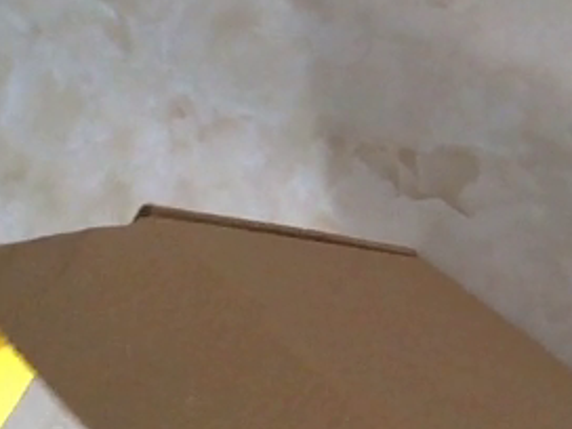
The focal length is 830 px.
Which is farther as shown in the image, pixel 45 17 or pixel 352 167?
pixel 45 17

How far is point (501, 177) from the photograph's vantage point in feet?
1.090

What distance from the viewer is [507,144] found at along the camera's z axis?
0.333 m

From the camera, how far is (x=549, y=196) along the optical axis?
32.0 centimetres

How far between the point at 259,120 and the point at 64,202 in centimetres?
12.7

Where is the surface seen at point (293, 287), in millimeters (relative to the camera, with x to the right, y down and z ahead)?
(2, 19, 221)

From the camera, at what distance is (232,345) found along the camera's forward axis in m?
0.183

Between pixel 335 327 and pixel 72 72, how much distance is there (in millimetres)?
317

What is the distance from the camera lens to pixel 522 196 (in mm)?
326

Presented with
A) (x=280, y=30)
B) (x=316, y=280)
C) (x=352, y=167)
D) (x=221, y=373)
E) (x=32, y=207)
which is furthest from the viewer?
(x=32, y=207)

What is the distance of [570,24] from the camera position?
328mm

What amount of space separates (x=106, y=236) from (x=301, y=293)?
2.00 inches

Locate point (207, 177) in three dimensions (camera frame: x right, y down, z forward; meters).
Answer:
(-0.037, -0.017, 0.415)

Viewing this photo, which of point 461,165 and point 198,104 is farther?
point 198,104

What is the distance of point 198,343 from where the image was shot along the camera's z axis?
18.2 centimetres

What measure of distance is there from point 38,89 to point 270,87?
15.6cm

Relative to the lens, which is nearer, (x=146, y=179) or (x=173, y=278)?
(x=173, y=278)

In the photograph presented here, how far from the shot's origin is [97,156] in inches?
18.01

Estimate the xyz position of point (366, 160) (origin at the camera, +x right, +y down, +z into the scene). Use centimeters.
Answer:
(3.6, -2.4, 36.8)

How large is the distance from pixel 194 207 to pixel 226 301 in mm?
223

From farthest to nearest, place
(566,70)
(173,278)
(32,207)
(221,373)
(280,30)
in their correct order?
(32,207) → (280,30) → (566,70) → (173,278) → (221,373)

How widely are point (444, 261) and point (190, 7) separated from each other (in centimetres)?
19.7

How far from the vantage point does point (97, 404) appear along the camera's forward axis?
0.164 meters
